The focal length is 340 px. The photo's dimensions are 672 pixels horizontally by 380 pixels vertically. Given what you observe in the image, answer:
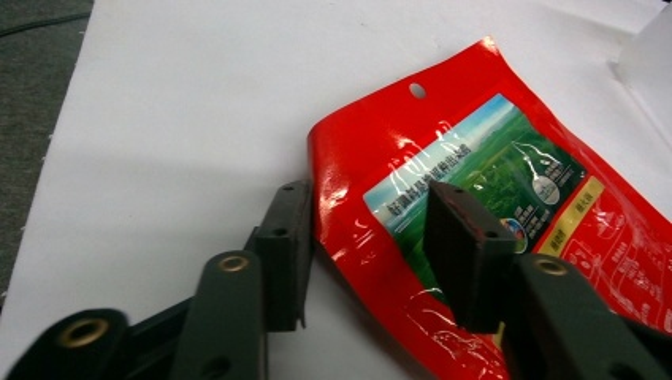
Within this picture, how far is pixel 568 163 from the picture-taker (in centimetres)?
16.3

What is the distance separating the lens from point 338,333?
99 mm

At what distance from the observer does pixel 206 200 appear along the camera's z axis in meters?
0.106

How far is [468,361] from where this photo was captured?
0.096 metres

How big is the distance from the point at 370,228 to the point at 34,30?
1209 mm

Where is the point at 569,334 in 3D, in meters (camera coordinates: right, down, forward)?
(0.034, 0.021, 0.050)

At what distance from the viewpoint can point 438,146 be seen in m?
0.128

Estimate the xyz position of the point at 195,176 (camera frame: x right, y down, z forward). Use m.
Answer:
(-0.044, -0.004, 0.108)

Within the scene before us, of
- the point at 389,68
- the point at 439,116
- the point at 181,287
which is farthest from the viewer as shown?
the point at 389,68

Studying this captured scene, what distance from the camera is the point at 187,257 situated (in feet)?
0.314

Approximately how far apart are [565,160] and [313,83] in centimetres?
12.5

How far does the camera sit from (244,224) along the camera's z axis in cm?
10.6

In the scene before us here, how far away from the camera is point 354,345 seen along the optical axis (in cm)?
9.9

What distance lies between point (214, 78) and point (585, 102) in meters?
0.230

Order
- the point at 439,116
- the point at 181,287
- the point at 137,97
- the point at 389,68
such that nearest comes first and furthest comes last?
the point at 181,287, the point at 137,97, the point at 439,116, the point at 389,68

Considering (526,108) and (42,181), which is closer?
(42,181)

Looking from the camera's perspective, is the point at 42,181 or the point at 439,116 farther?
the point at 439,116

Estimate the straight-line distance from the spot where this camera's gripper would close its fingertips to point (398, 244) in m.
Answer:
0.021

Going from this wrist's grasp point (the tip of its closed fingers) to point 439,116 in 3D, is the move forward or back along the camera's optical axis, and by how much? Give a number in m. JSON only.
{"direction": "forward", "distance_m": 0.029}

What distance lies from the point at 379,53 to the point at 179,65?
96 mm

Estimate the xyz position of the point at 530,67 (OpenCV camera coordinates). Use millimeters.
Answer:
(127, -79, 221)

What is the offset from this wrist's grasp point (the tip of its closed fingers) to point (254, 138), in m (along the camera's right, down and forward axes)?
(-0.039, -0.025, 0.011)

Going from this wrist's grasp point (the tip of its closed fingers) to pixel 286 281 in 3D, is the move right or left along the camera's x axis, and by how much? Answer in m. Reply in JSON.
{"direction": "left", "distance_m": 0.020}

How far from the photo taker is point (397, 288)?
0.340 feet

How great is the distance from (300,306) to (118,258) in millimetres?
52

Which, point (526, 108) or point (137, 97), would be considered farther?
point (526, 108)
